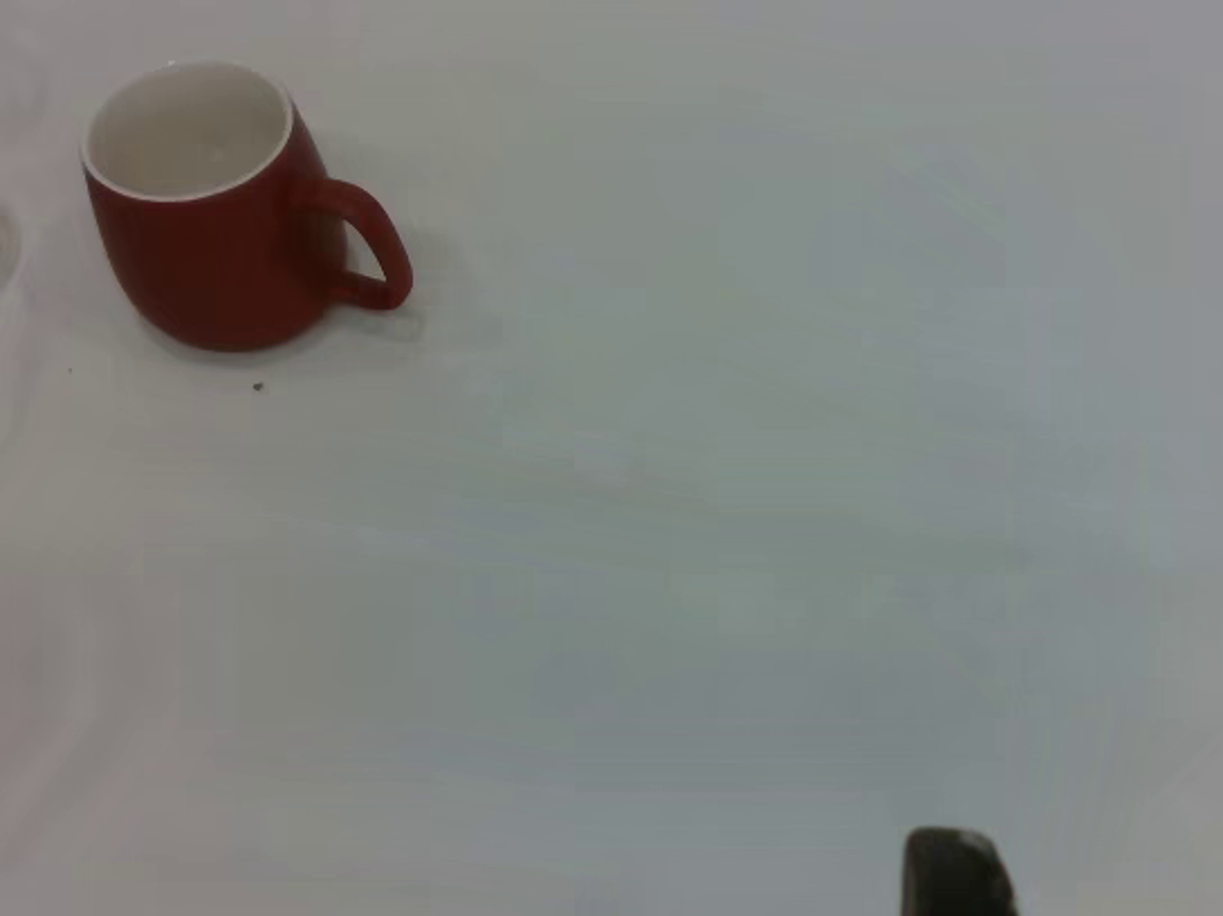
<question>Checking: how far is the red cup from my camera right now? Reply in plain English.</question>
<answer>52.6 centimetres, roughly.</answer>
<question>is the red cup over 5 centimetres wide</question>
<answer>Yes.</answer>
